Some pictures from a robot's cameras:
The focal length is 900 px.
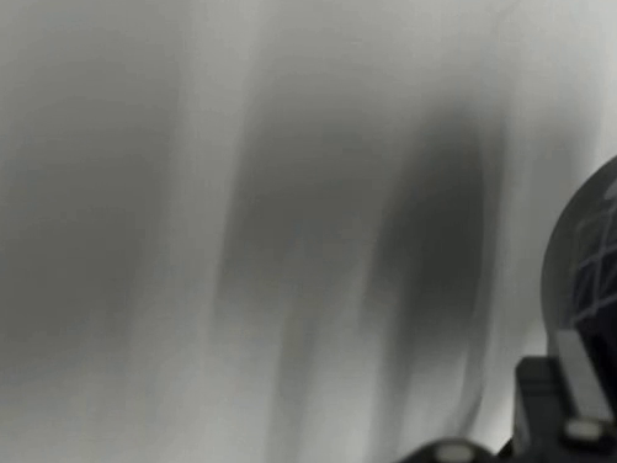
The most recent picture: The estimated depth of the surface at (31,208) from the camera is 14.2 centimeters.
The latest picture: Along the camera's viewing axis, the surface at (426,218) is 20.6 centimeters out.
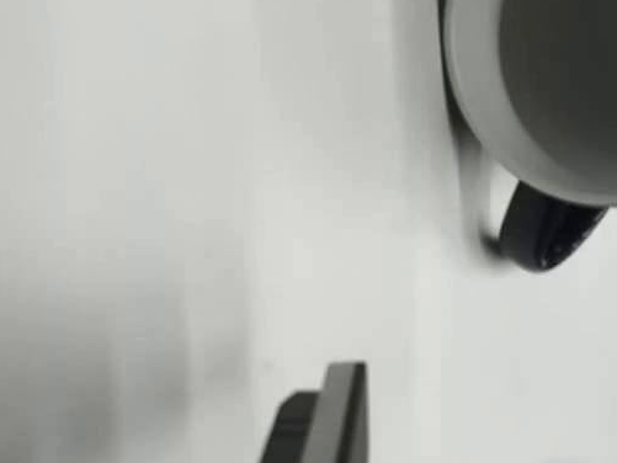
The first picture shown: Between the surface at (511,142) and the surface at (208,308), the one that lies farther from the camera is the surface at (511,142).
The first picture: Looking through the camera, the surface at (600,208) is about 18.6 centimeters away.
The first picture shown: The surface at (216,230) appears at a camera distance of 16.5 centimeters.
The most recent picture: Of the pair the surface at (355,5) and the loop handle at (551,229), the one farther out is the loop handle at (551,229).
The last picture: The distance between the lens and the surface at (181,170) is 16.5 centimeters.
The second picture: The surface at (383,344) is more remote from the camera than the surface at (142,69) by 6.1 centimeters.
